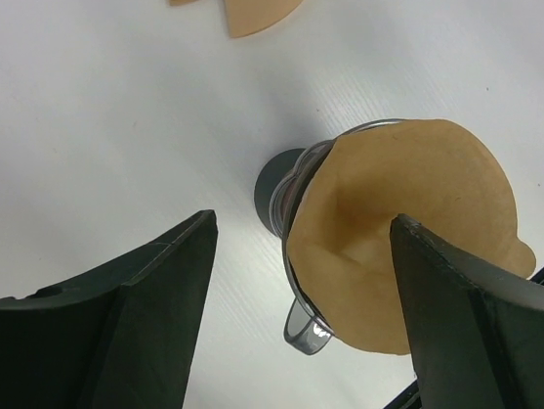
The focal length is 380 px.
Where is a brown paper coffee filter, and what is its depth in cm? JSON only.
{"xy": [427, 169], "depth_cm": 18.5}
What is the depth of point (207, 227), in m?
0.139
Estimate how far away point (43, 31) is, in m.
0.324
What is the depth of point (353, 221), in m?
0.218
